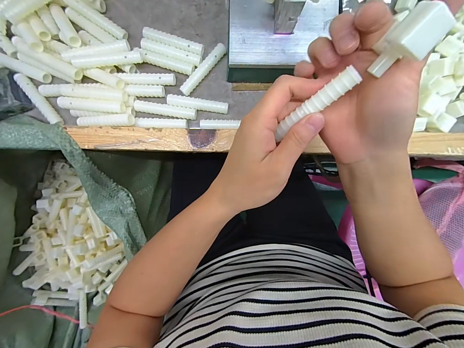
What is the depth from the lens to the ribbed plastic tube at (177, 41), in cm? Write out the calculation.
Edges: (142, 31), (203, 50)
True size across the line of sight ~ 8.5 cm
Apparent size = sqrt((203 - 142)**2 + (50 - 31)**2) = 64 px
Focal length ~ 210 px
Depth = focal length * true size / apparent size = 210 * 8.5 / 64 = 27.9 cm
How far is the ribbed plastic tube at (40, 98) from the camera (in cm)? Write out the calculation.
Edges: (16, 73), (58, 123)
True size across the line of sight ~ 8.5 cm
Apparent size = sqrt((58 - 16)**2 + (123 - 73)**2) = 65 px
Depth = focal length * true size / apparent size = 210 * 8.5 / 65 = 27.5 cm
